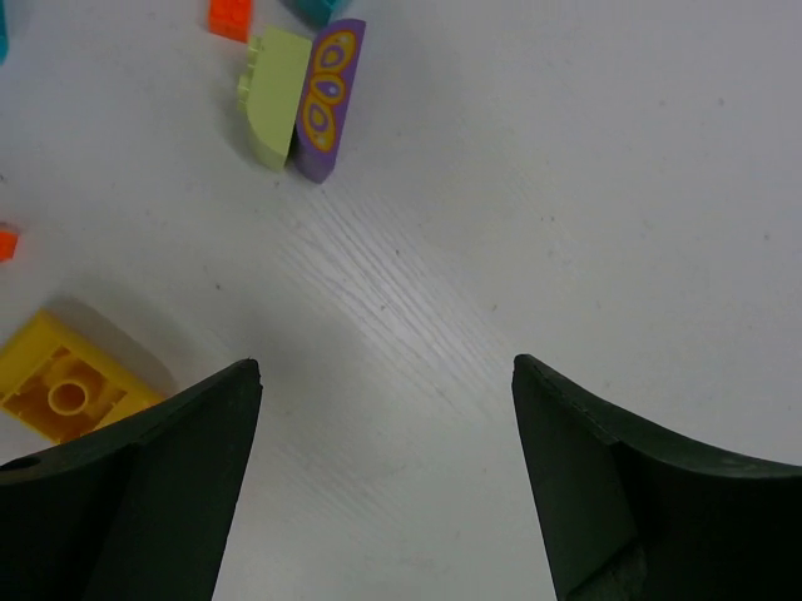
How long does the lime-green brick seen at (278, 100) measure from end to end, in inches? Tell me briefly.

The longest visible dimension of the lime-green brick seen at (278, 100) is 1.9 in.

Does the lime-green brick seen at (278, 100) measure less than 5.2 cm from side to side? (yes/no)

Yes

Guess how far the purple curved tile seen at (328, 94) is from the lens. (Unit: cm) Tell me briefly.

The purple curved tile seen at (328, 94) has a depth from the camera of 19.7 cm.

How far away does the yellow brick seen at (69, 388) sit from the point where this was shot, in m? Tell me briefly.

The camera sees the yellow brick seen at (69, 388) at a depth of 0.185 m.

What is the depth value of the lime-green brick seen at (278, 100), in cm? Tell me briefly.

The range from the camera to the lime-green brick seen at (278, 100) is 19.1 cm.

